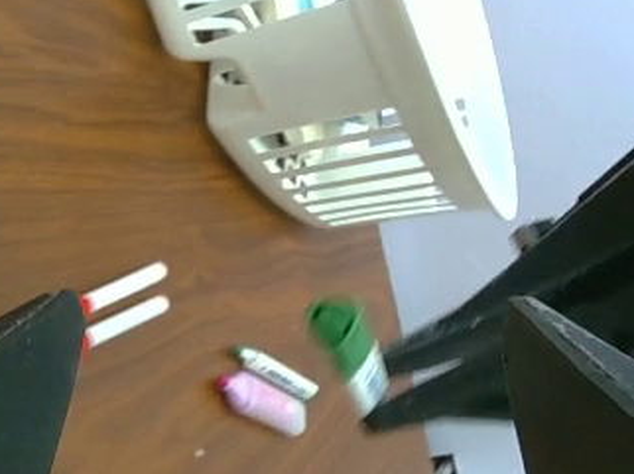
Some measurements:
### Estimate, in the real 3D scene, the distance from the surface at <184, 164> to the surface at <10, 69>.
distance from the surface at <184, 164> to the surface at <10, 69> is roughly 14.1 centimetres

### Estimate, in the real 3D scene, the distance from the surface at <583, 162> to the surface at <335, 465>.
distance from the surface at <583, 162> to the surface at <335, 465> is roughly 43.8 centimetres

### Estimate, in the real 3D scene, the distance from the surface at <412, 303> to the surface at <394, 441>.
distance from the surface at <412, 303> to the surface at <394, 441> is roughly 20.3 centimetres

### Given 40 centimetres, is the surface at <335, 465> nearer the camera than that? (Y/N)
N

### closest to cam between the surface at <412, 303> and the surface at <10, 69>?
Between the surface at <412, 303> and the surface at <10, 69>, the one closer to the camera is the surface at <10, 69>.

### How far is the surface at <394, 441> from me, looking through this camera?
The range from the camera to the surface at <394, 441> is 72.3 centimetres.

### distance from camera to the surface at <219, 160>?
The depth of the surface at <219, 160> is 50.8 centimetres.

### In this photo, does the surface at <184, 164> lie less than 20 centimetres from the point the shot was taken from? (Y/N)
N

